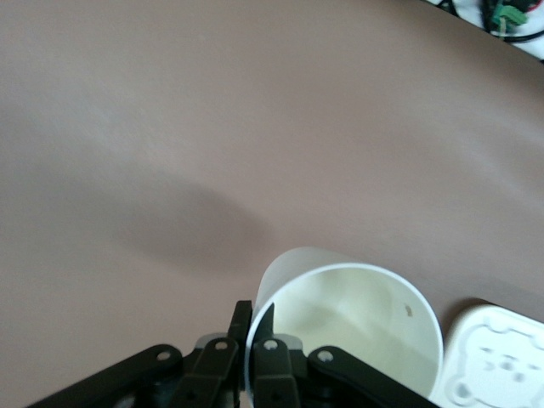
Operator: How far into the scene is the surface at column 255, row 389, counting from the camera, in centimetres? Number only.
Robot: 9.0
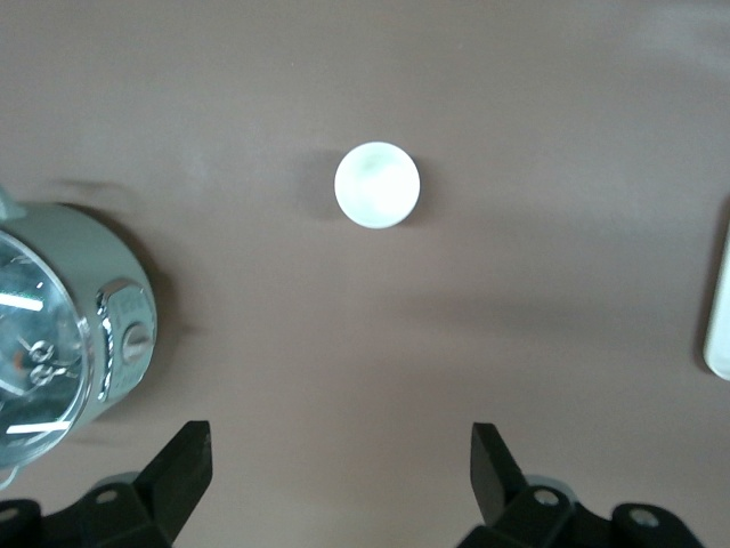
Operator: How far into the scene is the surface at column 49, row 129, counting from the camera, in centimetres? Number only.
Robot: 48.3
